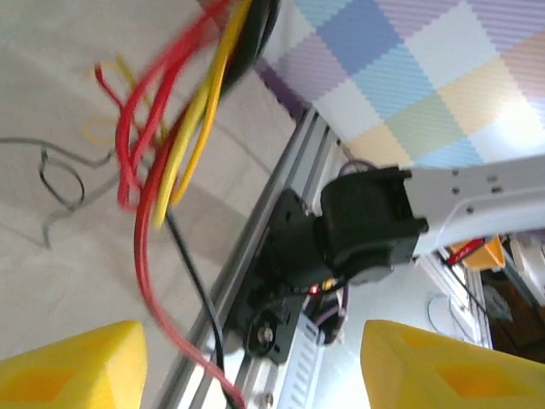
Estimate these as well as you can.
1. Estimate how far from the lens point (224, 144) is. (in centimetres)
44.1 cm
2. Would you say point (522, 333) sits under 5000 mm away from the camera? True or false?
True
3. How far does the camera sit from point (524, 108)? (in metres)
0.578 m
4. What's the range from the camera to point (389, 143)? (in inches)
26.1 in
